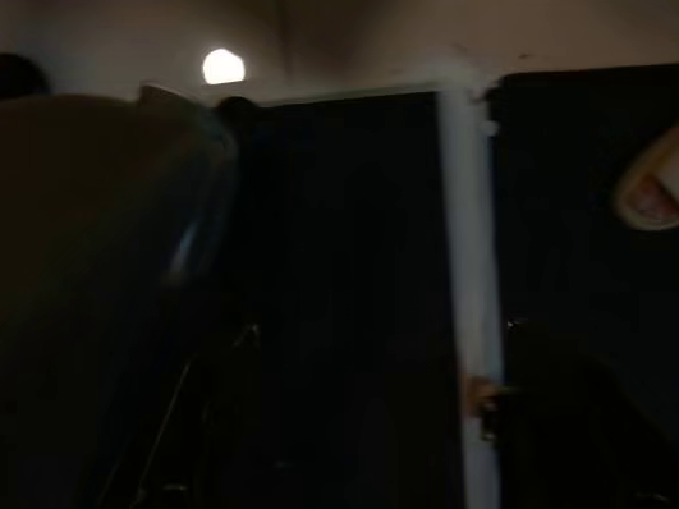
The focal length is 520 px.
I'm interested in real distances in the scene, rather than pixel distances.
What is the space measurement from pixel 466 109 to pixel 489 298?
0.731 ft

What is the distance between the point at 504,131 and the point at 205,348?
1.820 feet

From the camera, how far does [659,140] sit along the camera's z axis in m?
0.582

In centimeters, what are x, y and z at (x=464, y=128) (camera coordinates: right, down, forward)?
(13.9, -13.9, 57.6)

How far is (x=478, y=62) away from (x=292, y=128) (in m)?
0.219

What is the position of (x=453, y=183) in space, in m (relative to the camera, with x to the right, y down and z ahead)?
(0.129, -0.080, 0.589)

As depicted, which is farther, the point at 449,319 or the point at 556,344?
the point at 449,319

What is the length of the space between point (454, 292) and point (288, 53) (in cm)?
33.5

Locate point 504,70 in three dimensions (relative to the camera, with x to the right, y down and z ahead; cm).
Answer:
(18.1, -20.1, 57.1)

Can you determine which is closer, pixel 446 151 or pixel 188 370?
pixel 188 370

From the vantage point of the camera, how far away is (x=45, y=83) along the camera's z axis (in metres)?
0.557

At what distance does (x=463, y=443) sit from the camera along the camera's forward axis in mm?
678

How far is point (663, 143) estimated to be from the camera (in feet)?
1.896

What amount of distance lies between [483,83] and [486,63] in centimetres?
2.1

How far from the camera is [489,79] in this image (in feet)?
1.876

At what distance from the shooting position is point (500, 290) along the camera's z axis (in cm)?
61.4

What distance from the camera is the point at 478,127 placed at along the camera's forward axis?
578 mm

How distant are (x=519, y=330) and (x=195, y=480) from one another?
65 millimetres

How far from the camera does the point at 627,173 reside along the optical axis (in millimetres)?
588

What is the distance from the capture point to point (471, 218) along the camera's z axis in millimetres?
597
